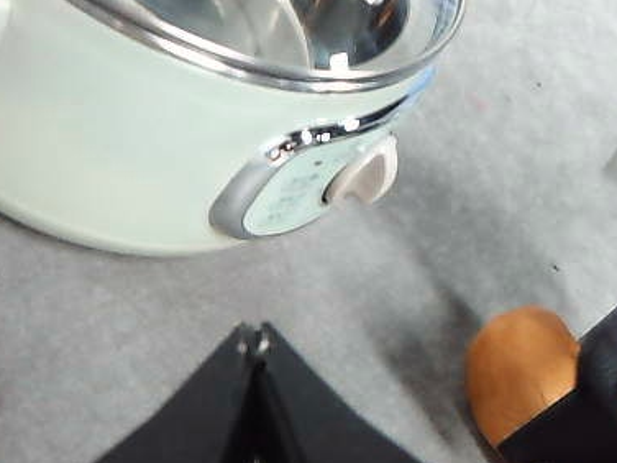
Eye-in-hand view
The left-right offset of the potato at (x=524, y=370) with respect to the end effector is 12.7 centimeters to the right.
Only counting the approach direction, the potato at (x=524, y=370) is forward of the fingertip plane by 19.7 centimeters.
